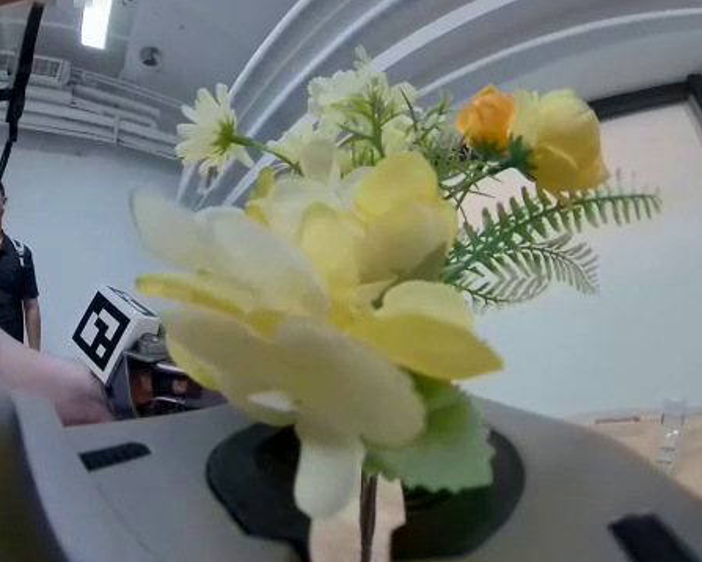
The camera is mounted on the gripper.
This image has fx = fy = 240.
between point 242,123 and point 489,385 which is further from camera Point 242,123
Estimate how far from the lens point 536,408 is. Measure in centimeters. Approximately 65.5 centimeters
Point 454,69 is how far from the camera, in centimeters? Approximately 65.2 centimeters
I want to know how far point 346,49 is from the camera. Measure in centimeters. Approximately 61.3 centimeters
how far point 536,408 from point 454,69
Measure in centimeters. Approximately 129.2 centimeters
How far is point 440,57 from me, looking through this camera, in centimeters? Approximately 62.9 centimeters
Distance of point 250,79 from the lens, in centimeters? Approximately 71.4 centimeters
